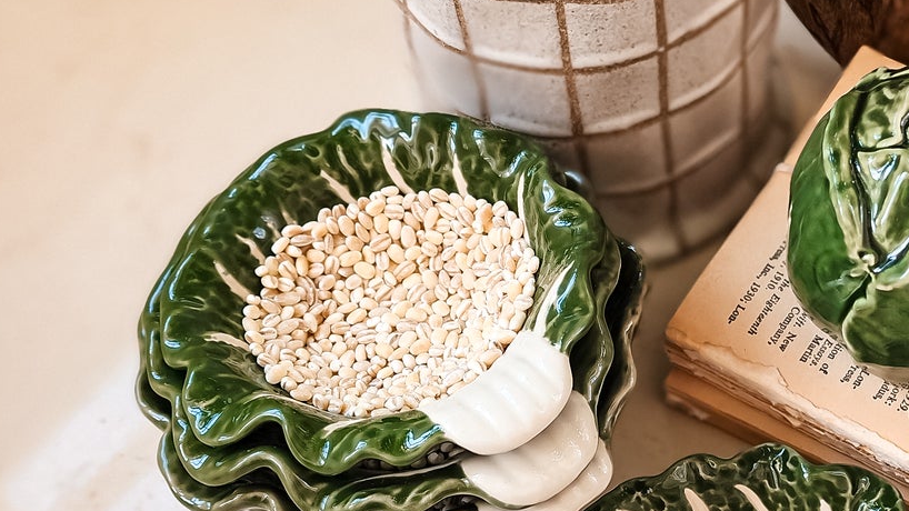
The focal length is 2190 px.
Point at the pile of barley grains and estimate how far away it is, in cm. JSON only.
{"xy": [391, 300], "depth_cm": 49.2}
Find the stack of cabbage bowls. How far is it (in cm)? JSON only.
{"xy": [392, 457], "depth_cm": 44.1}
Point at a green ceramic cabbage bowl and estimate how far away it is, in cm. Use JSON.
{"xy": [371, 487], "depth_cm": 44.6}
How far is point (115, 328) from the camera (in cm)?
55.5
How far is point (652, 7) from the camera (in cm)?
46.5
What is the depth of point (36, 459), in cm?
53.3
